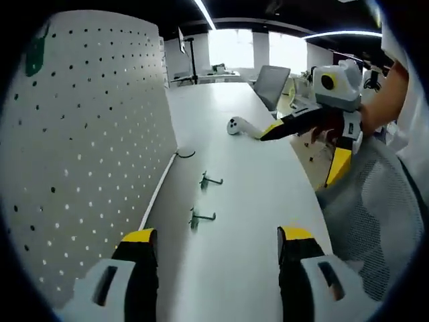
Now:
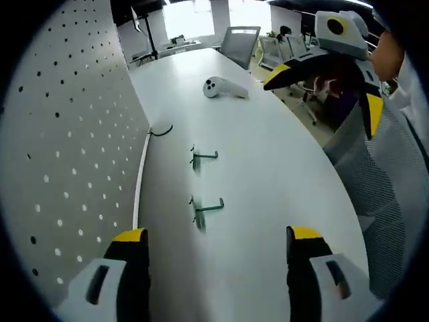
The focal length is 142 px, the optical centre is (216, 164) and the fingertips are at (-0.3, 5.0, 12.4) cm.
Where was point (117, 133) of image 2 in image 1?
[142, 144]
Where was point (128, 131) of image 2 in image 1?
[151, 145]
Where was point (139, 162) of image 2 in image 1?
[161, 173]
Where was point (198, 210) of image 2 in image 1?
[194, 216]
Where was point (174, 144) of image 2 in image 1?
[192, 167]
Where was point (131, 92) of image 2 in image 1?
[165, 113]
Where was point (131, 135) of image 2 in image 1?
[153, 149]
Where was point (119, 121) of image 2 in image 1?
[145, 135]
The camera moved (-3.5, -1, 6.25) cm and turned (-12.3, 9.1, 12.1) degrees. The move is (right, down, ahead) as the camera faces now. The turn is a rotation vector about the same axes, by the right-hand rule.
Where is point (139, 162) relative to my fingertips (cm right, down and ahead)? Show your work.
In image 1: (161, 173)
Lens distortion: small
With the camera's turn undone = (161, 173) rotated by (12.3, -9.1, -12.1) degrees = (133, 157)
Parallax in x = 133 - 139 = -6 px, too small to triangulate
Depth by eye ~ 23.3 cm
Right of the camera ~ -14.2 cm
Down from the camera ~ -0.4 cm
Offset = (right, down, depth) - fingertips = (-14.2, -0.4, 23.3) - (-0.3, 5.0, 12.4) = (-13.9, -5.4, 10.9) cm
Would the fingertips close on that exact spot? no
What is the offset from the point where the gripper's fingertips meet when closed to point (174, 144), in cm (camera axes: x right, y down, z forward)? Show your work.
In image 1: (192, 167)
Lens distortion: small
With the camera's turn undone = (192, 167) rotated by (12.3, -9.1, -12.1) degrees = (165, 144)
Parallax in x = 165 - 174 = -9 px, too small to triangulate
Depth by eye ~ 27.1 cm
Right of the camera ~ -8.3 cm
Down from the camera ~ -3.9 cm
Offset = (right, down, depth) - fingertips = (-8.3, -3.9, 27.1) - (-0.3, 5.0, 12.4) = (-8.0, -8.9, 14.7) cm
Would the fingertips close on that exact spot? no
